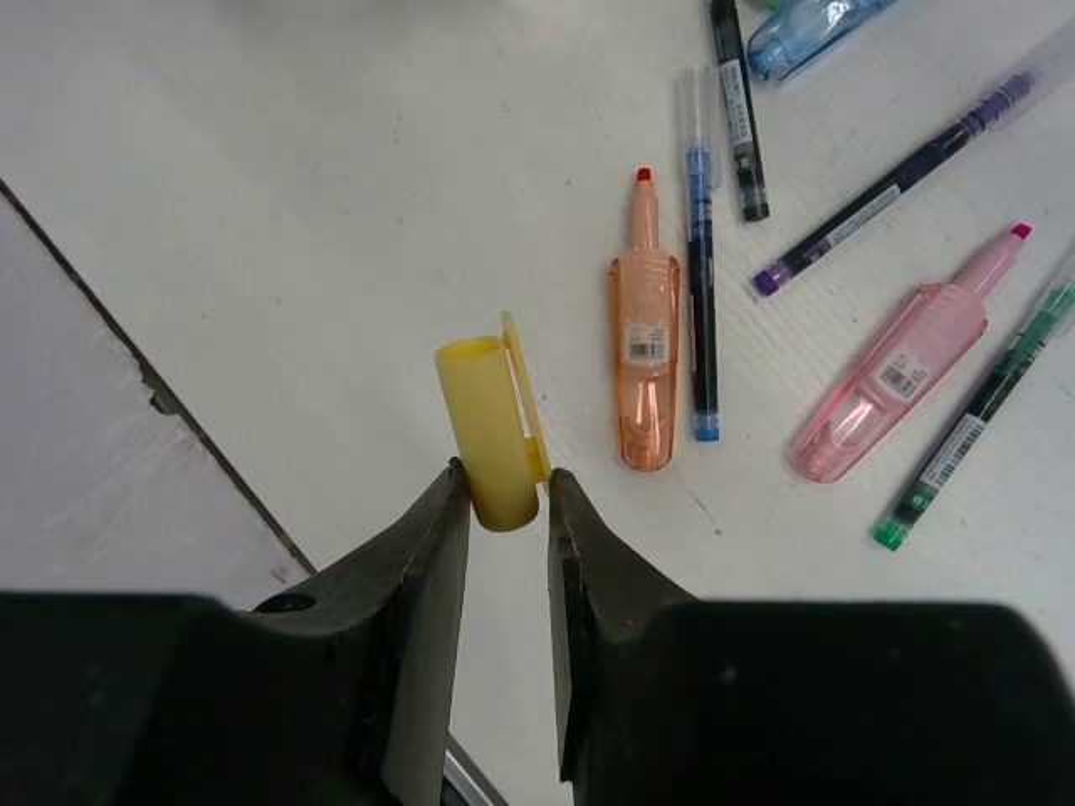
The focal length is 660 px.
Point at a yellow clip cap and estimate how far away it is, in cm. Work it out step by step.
Location: (506, 462)
Opposite edges: (474, 338), (521, 527)
Apparent size = sqrt((521 - 474)**2 + (527 - 338)**2) = 195 px
Real size ~ 4.1 cm
Distance from the camera = focal length * real size / apparent size = 660 * 4.1 / 195 = 13.9 cm
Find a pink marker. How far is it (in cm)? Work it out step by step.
Location: (938, 326)
Opposite edges: (802, 474), (1029, 226)
Apparent size = sqrt((1029 - 802)**2 + (474 - 226)**2) = 336 px
Real size ~ 11.8 cm
Distance from the camera = focal length * real size / apparent size = 660 * 11.8 / 336 = 23.2 cm
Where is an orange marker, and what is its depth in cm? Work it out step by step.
Location: (644, 276)
Opposite edges: (645, 168), (645, 471)
Apparent size = 471 - 168 = 303 px
Real size ~ 11.7 cm
Distance from the camera = focal length * real size / apparent size = 660 * 11.7 / 303 = 25.5 cm
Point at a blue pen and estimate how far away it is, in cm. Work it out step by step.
Location: (699, 83)
Opposite edges: (698, 67), (705, 440)
Apparent size = sqrt((705 - 698)**2 + (440 - 67)**2) = 373 px
Real size ~ 14.1 cm
Distance from the camera = focal length * real size / apparent size = 660 * 14.1 / 373 = 24.9 cm
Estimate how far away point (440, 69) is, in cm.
26.6
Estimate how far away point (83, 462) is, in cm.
31.6
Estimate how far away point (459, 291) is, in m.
0.276
